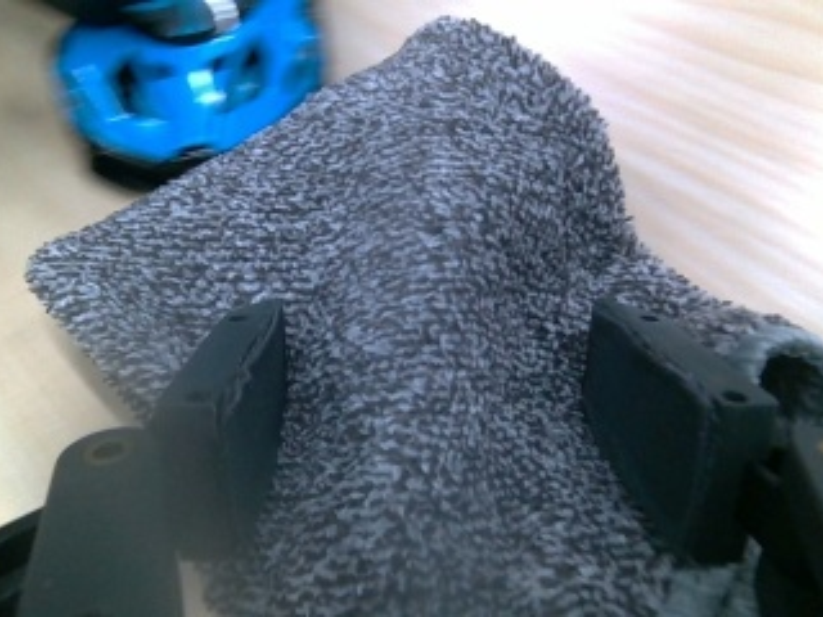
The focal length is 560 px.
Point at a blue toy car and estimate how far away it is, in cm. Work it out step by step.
Position in the image: (173, 91)
Opposite edges: (71, 119), (314, 34)
Size in the image = √((314 - 71)² + (119 - 34)²) = 257 px
Real size ≈ 5.9 cm
Distance from the camera = focal length × real size / size in the image = 560 × 5.9 / 257 = 12.9 cm
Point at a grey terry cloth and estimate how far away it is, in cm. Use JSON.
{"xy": [412, 212], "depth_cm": 9.9}
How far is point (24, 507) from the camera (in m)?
0.107
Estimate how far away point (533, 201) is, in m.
0.102
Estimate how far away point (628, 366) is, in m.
0.081
